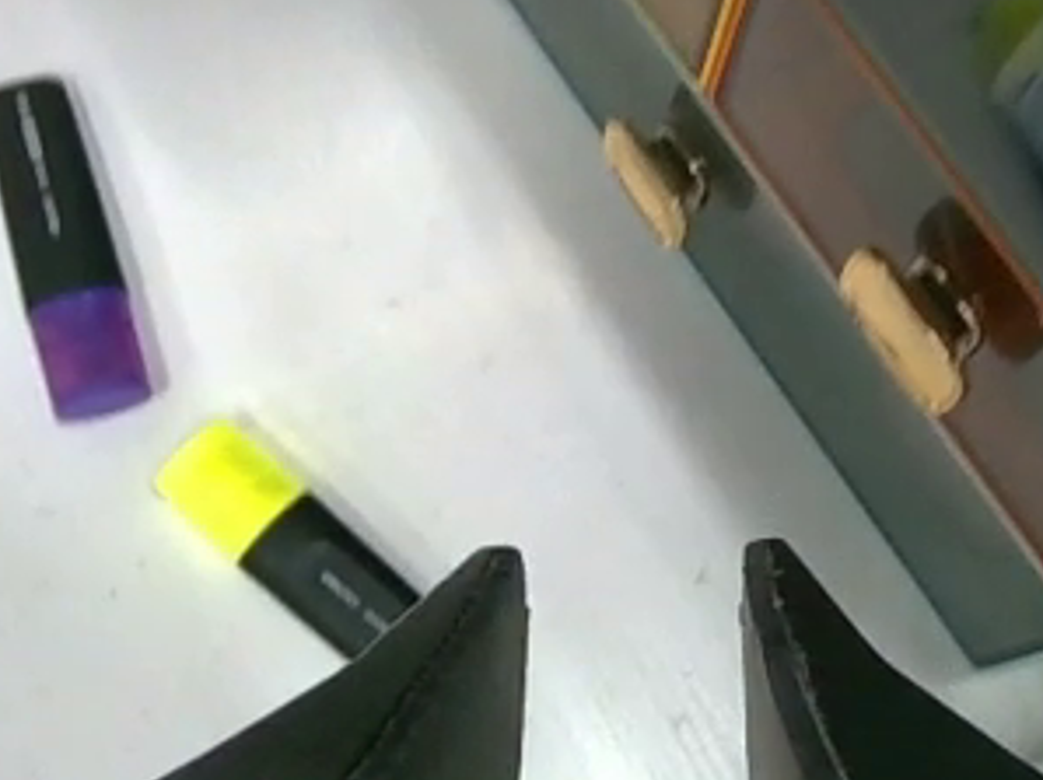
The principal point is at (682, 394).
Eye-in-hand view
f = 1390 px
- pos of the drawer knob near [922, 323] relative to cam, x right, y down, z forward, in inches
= 2.0, -0.6, 11.3
